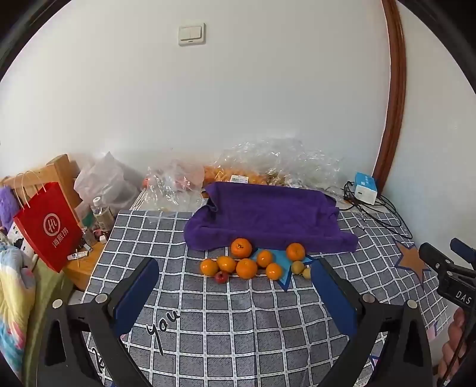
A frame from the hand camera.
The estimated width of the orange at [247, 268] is 3.9 cm.
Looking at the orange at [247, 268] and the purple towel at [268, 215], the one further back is the purple towel.
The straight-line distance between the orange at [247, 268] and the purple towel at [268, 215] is 19.0 cm.
